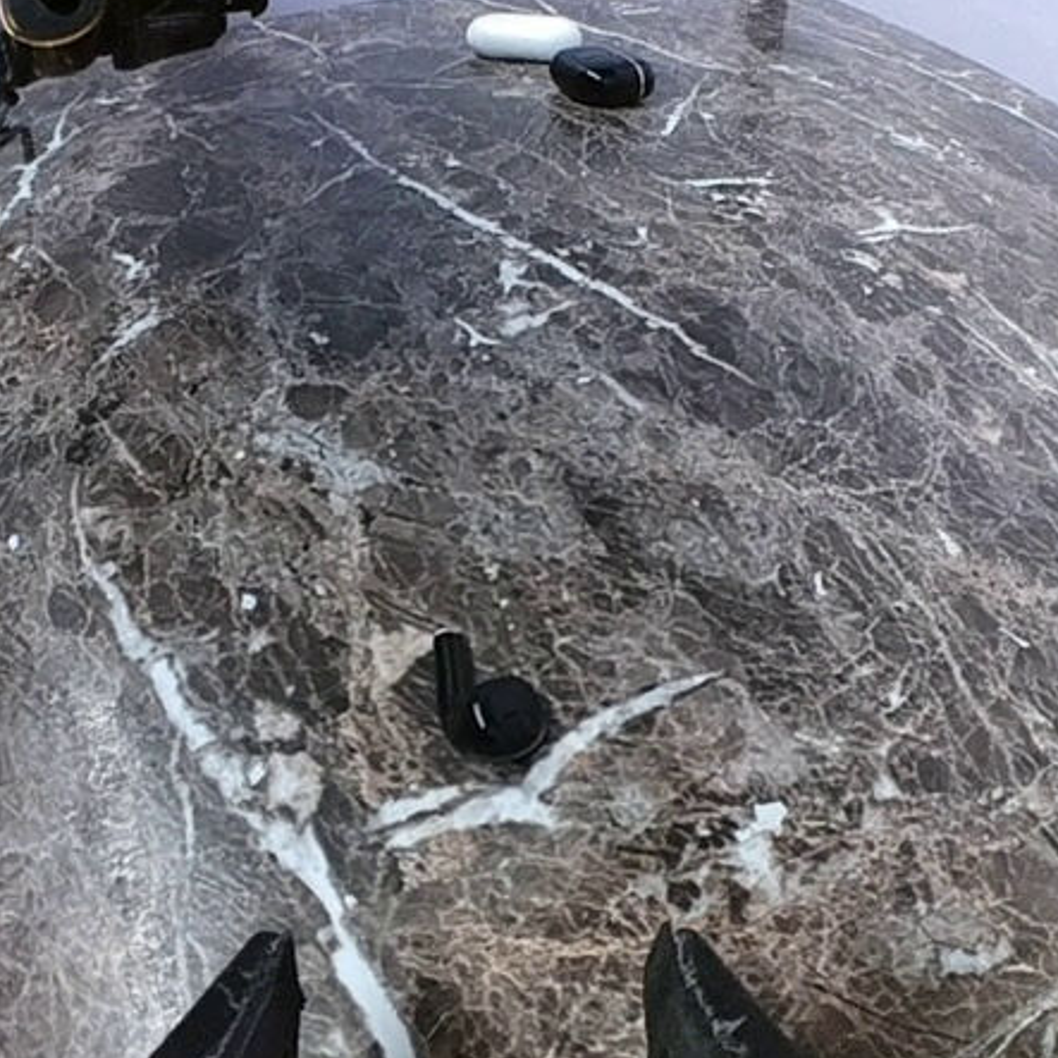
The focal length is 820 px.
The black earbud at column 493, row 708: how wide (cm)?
1.5

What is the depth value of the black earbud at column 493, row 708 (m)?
0.140

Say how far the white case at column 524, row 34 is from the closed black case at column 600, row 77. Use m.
0.090

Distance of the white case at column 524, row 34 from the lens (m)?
0.397

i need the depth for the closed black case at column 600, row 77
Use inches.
13.5

